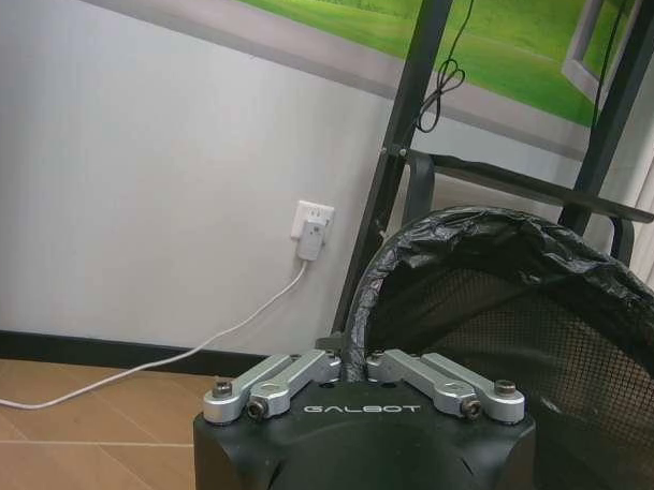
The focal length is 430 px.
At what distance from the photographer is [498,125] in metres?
1.009

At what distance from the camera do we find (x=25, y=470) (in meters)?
0.606

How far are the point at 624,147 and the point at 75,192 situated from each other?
123.7 cm

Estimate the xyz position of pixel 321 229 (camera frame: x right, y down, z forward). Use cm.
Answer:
(-1.1, -3.2, 91.6)

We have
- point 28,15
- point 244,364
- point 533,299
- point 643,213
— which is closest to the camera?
point 533,299

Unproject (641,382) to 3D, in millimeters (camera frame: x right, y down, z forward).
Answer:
(181, 79, 240)

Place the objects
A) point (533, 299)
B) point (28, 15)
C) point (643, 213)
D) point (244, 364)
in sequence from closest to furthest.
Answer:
point (533, 299), point (28, 15), point (643, 213), point (244, 364)

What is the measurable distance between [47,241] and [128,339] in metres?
0.254

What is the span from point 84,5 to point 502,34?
849 millimetres

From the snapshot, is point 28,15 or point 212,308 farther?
point 212,308

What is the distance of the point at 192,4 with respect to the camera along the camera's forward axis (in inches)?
30.37

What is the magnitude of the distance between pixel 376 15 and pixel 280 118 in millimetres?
290

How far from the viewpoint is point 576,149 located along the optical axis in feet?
3.576

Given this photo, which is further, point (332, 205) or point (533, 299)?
point (332, 205)

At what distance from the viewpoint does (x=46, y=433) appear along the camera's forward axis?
678mm

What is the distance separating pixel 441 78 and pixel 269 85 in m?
0.379

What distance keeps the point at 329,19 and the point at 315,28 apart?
3.4 centimetres

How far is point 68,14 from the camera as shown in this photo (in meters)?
0.724

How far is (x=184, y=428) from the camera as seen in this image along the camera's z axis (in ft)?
2.530

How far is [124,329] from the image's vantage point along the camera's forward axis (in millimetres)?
889

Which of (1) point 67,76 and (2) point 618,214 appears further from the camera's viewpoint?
(2) point 618,214

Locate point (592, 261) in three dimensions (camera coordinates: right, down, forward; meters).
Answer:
(0.158, 0.010, 0.249)

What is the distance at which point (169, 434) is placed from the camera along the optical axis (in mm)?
749
